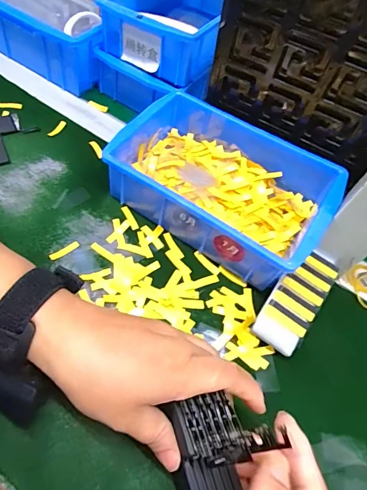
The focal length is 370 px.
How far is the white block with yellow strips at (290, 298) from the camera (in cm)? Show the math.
Opposite edges: (322, 256), (269, 346)
Real size ≈ 8.9 cm
Size in the image = √((322 − 269)² + (346 − 256)²) = 104 px
Distance = focal length × real size ÷ size in the image = 370 × 8.9 ÷ 104 = 31.7 cm
